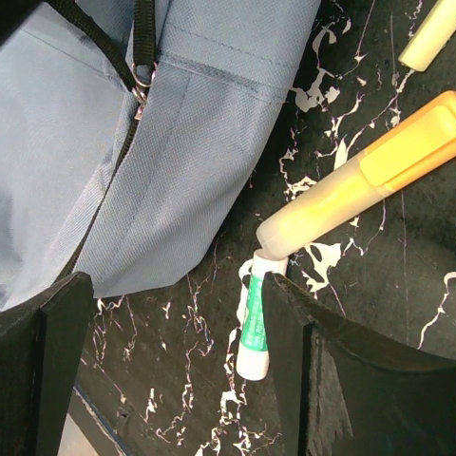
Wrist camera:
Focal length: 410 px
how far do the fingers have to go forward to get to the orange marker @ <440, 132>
Approx. 1.8 inches
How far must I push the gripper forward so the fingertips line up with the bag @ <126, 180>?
Approx. 1.9 inches
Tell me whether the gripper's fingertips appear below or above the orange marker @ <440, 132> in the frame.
Below
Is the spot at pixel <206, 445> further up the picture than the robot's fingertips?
No
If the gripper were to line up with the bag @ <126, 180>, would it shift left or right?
Left
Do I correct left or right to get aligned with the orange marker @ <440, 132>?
Right
